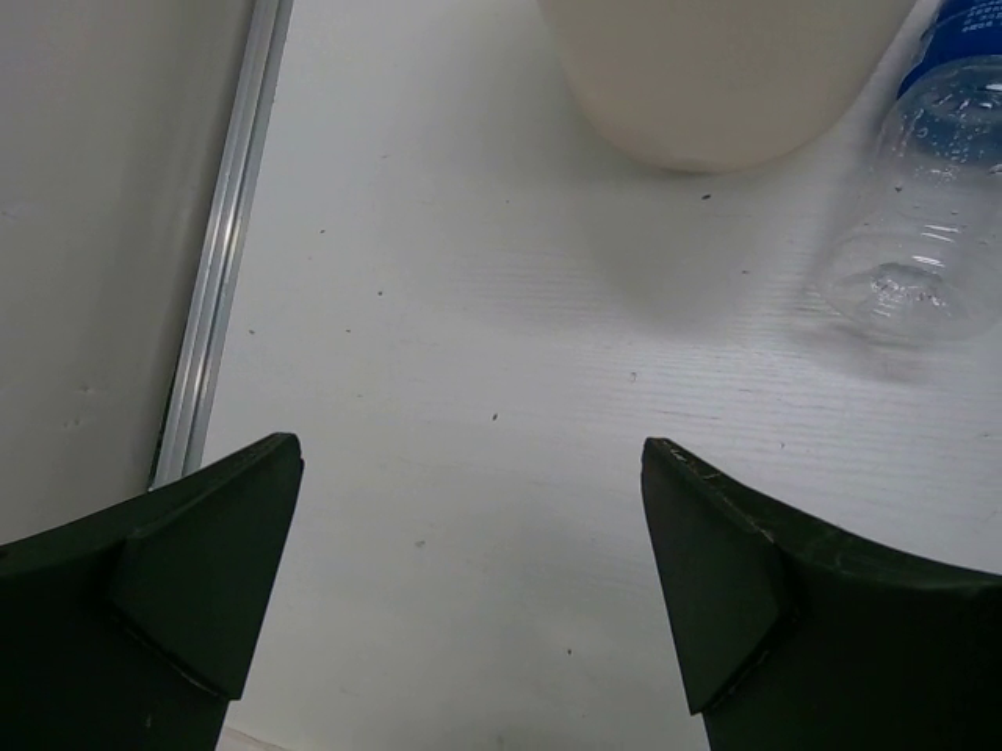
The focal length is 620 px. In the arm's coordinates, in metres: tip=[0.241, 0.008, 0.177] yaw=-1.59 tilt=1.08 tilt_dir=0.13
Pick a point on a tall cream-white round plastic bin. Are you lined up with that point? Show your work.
Tall cream-white round plastic bin: at (697, 85)
Spot straight below the gripper: (570, 471)
Gap right in the picture ≈ 0.066 m
Gap up in the picture ≈ 0.148 m
Picture right, in the arm's axes = (cos(yaw), sin(yaw)) = (cos(-1.59), sin(-1.59)) = (-0.019, -1.000)
Picture up, in the arm's axes = (-sin(yaw), cos(yaw)) = (1.000, -0.019)
Move = gap right × picture right + gap up × picture up = 0.066 × (-0.019, -1.000) + 0.148 × (1.000, -0.019) = (0.147, -0.069) m
Target = tip + move = (0.241, 0.008) + (0.147, -0.069) = (0.388, -0.061) m
Length of the move = √(0.147² + (-0.069)²) = 0.162 m
Lined up (within 0.02 m)? 0.162 ≥ 0.02, so no
